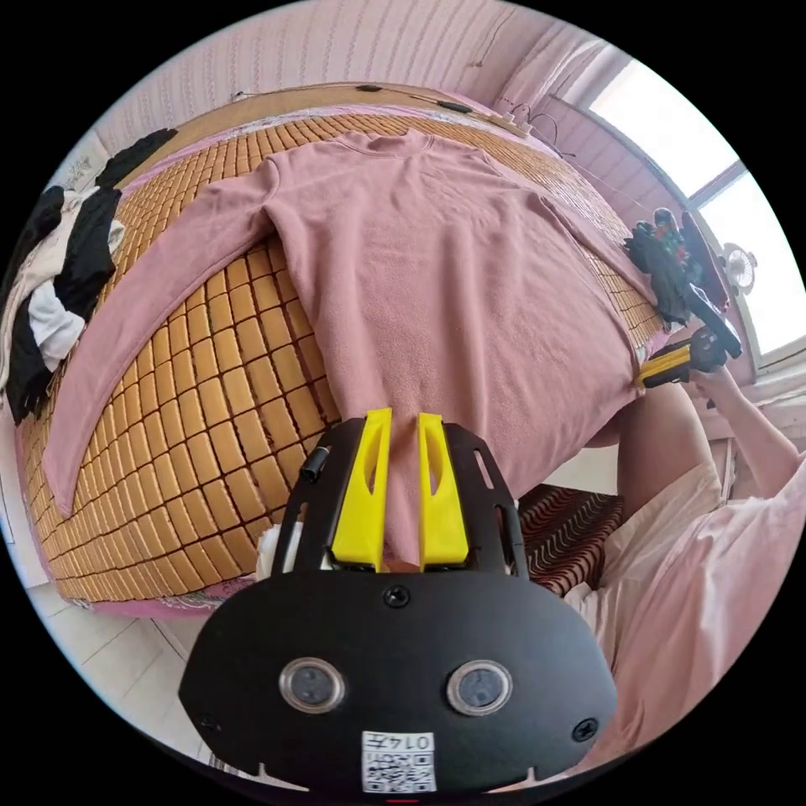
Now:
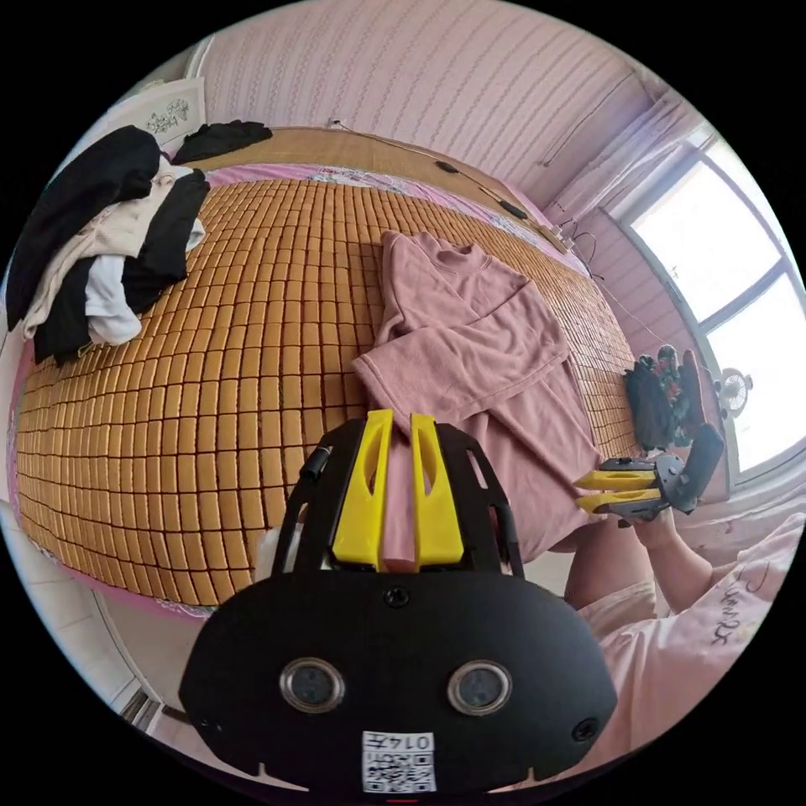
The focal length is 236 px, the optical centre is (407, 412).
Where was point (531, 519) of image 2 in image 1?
[564, 396]
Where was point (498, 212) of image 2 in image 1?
[437, 110]
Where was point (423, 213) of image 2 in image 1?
[347, 123]
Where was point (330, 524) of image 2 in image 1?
on the gripper
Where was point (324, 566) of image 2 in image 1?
on the gripper
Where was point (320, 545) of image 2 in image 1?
on the gripper
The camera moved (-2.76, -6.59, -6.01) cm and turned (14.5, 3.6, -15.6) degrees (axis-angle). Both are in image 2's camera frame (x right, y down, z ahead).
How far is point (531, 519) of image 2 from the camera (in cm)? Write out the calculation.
Same point in image 1: (564, 396)
Lens distortion: too large to triangulate
Depth ≈ 28.6 cm
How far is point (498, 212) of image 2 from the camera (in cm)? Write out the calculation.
Same point in image 1: (437, 110)
Lens distortion: too large to triangulate
Depth ≈ 70.0 cm
